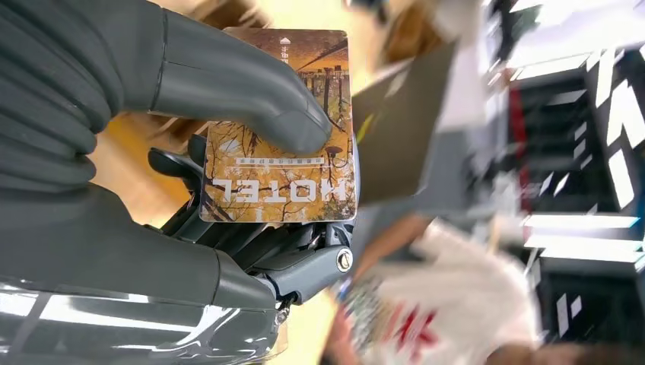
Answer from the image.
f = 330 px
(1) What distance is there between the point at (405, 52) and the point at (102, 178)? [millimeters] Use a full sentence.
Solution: Measured point to point, the point at (405, 52) and the point at (102, 178) are 755 millimetres apart.
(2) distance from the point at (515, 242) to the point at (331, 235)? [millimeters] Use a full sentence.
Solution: As the crow flies, the point at (515, 242) to the point at (331, 235) is 3228 millimetres.
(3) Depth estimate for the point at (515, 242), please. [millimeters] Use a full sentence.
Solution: The camera depth at the point at (515, 242) is 2846 millimetres.
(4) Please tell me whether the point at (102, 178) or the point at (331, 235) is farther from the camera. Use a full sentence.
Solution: Depth comparison of the point at (102, 178) and the point at (331, 235): the farther is the point at (102, 178).
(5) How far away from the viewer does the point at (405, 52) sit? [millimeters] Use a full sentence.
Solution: The z-distance from the camera to the point at (405, 52) is 839 millimetres.
